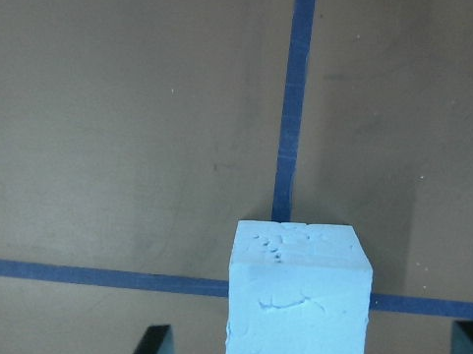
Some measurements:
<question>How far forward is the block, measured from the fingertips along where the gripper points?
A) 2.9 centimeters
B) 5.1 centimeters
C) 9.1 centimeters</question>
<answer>A</answer>
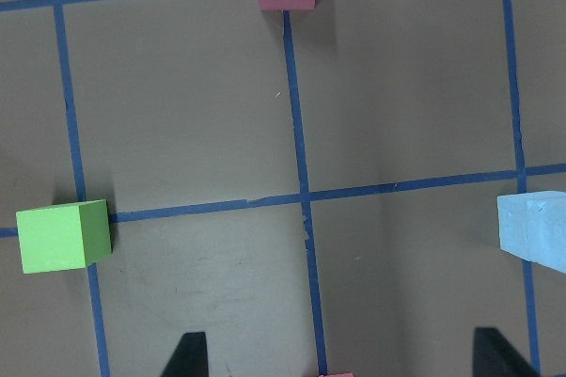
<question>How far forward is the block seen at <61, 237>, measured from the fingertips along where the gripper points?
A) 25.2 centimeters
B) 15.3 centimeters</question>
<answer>A</answer>
